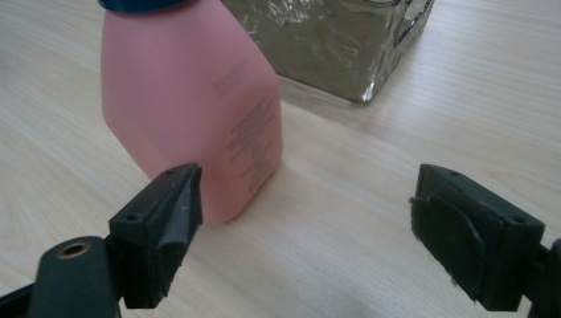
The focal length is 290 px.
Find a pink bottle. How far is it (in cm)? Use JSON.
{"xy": [189, 85], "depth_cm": 10.4}
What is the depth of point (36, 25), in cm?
33.1
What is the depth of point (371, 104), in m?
0.226
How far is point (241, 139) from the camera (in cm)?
13.1
